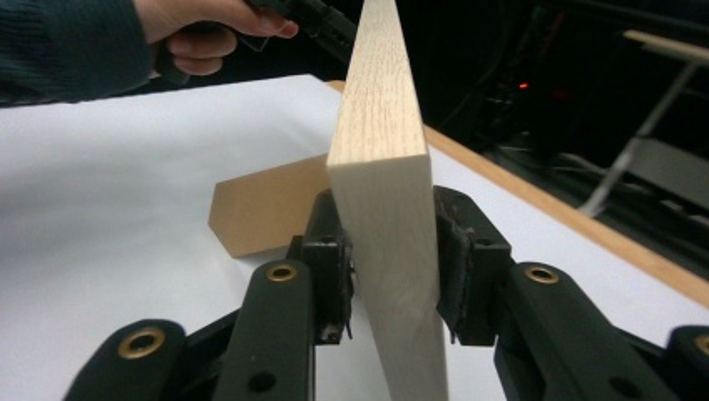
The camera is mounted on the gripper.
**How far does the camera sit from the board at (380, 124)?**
About 8.1 centimetres from the camera.

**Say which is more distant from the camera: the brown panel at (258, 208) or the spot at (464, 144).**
I think the spot at (464, 144).

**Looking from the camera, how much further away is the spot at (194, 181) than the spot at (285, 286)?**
I'd say 29.3 centimetres.

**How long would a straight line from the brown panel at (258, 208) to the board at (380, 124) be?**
I get 21.5 centimetres.

